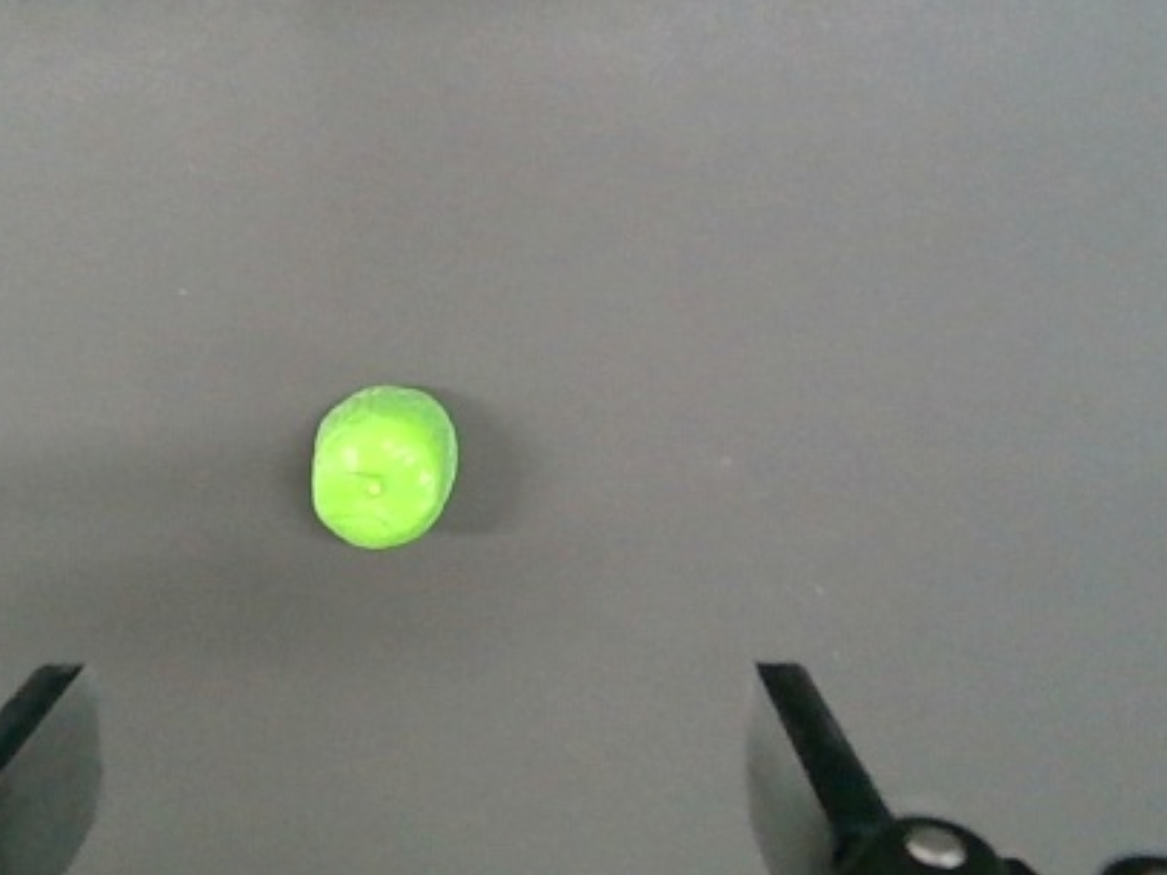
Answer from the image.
How wide must the gripper open to fit around the apple at x=381, y=470 in meters? Answer in a sentence.

In reality, the apple at x=381, y=470 is 0.070 m wide.

How far away does the apple at x=381, y=470 sit from the point where this was shot in meters? Answer in a sentence.

The z-distance from the camera to the apple at x=381, y=470 is 0.516 m.

